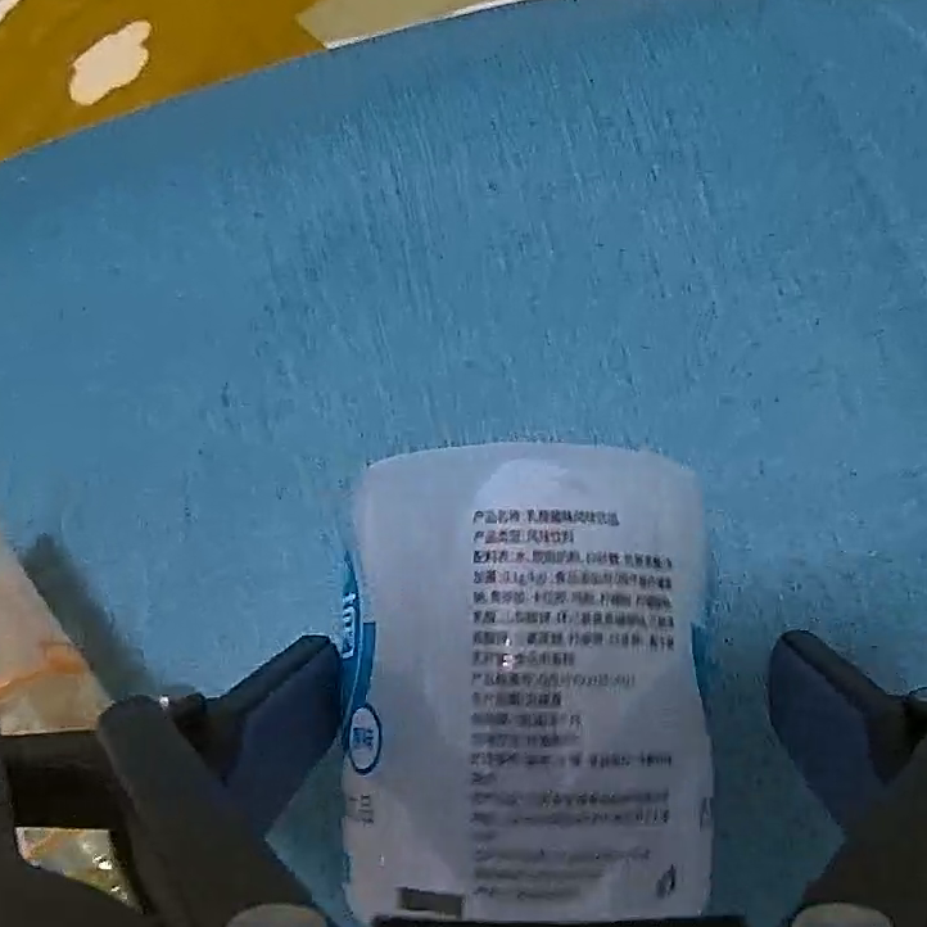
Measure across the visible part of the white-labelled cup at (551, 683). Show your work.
Real size ≈ 4.7 cm
Opposite edges: (356, 683), (699, 683)
Size in pixels = 699 - 356 = 343 px
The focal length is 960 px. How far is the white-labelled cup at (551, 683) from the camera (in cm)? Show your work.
Distance = focal length × real size / size in pixels = 960 × 4.7 / 343 = 13.2 cm
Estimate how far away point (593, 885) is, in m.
0.113
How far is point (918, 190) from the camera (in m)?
0.214
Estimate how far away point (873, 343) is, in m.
0.203
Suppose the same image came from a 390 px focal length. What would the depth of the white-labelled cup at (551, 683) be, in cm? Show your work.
Distance = focal length × real size / size in pixels = 390 × 4.7 / 343 = 5.3 cm
